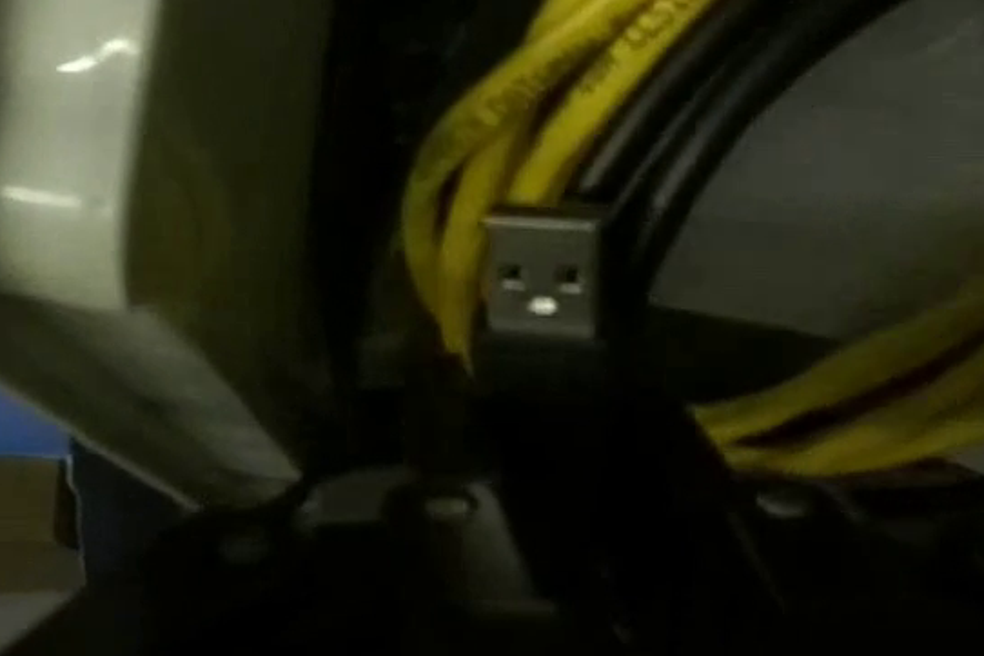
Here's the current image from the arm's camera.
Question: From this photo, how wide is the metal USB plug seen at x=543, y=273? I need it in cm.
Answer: Approx. 1.3 cm

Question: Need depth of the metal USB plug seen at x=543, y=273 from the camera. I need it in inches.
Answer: Approx. 6.0 in

